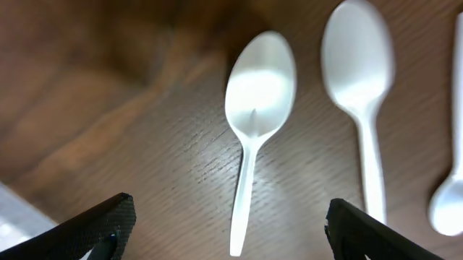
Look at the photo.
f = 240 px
Relative to the handle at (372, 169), is a rightward gripper move in the camera view a move toward or away from it?
Answer:
toward
Moving the handle which way, right or left, would make it less off-centre in the picture?
Answer:
left
